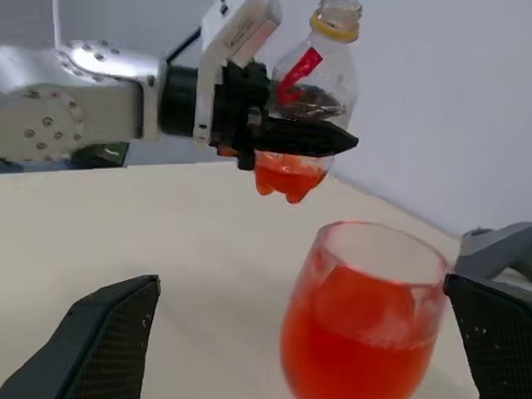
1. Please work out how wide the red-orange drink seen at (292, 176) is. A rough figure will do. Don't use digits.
Forty-nine millimetres
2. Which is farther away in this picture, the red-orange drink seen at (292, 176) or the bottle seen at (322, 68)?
The red-orange drink
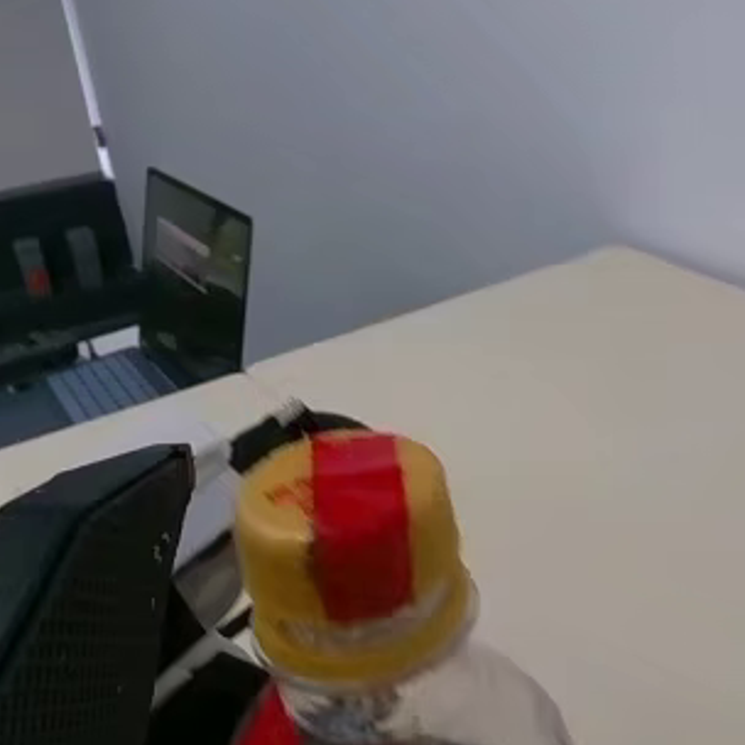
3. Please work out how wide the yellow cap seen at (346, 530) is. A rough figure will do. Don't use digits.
Twenty-four millimetres
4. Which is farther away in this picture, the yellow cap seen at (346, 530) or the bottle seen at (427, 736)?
The bottle
